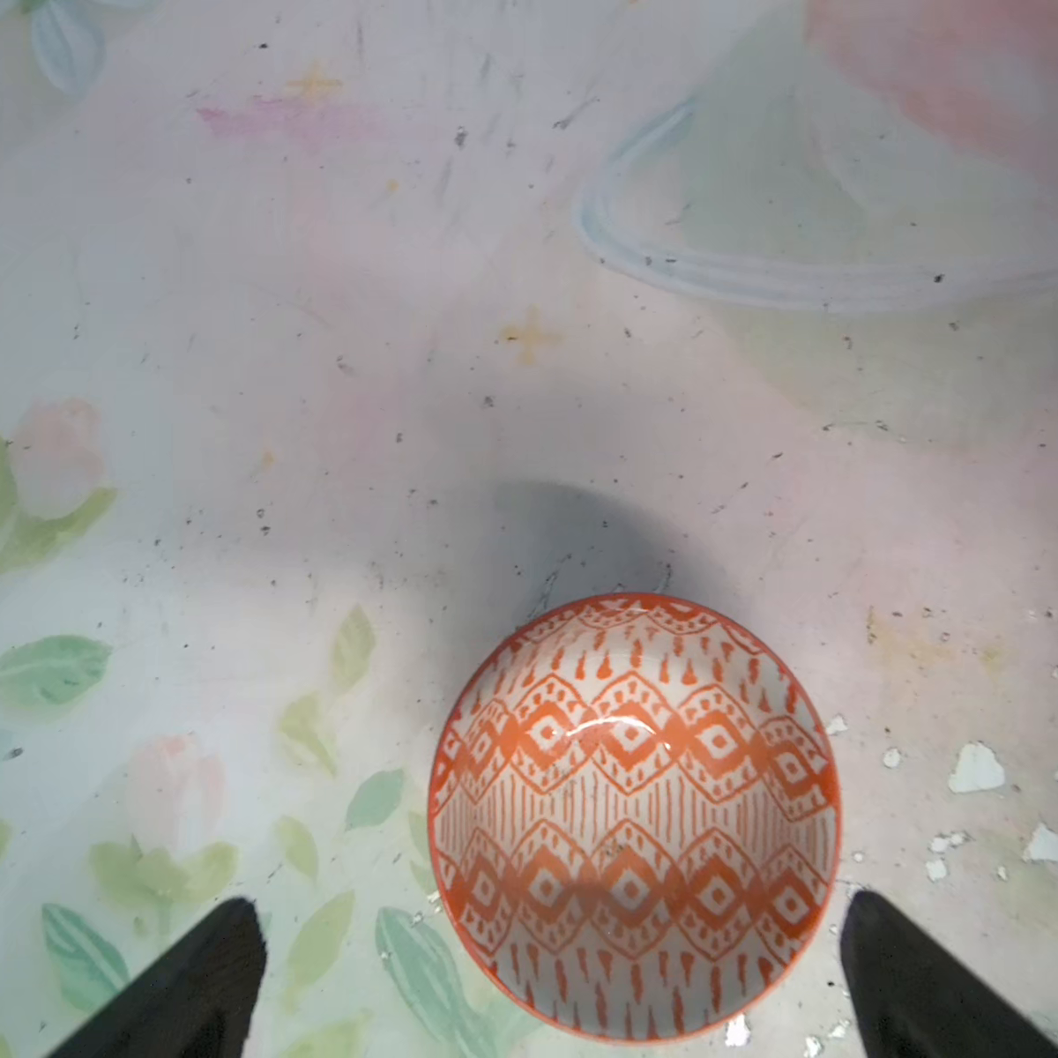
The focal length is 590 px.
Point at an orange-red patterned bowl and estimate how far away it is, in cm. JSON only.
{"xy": [635, 777], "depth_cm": 19.6}
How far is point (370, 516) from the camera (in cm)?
23.3
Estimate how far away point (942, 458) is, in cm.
23.3
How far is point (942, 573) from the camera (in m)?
0.229
